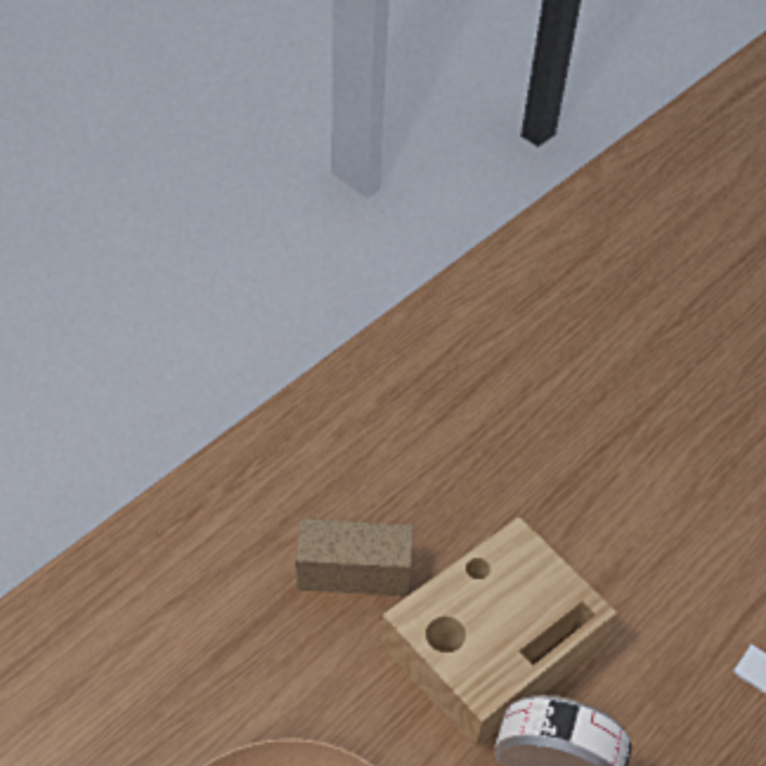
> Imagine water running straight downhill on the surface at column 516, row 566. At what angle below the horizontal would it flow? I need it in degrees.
0 degrees
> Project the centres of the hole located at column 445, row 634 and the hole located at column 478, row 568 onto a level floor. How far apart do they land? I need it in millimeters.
57 mm
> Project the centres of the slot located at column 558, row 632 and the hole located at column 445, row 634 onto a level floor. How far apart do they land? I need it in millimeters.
77 mm
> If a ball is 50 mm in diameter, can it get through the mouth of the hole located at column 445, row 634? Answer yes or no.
no
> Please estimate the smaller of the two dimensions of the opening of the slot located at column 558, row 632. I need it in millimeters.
14 mm
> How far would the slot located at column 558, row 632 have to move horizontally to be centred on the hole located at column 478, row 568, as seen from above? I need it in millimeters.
73 mm
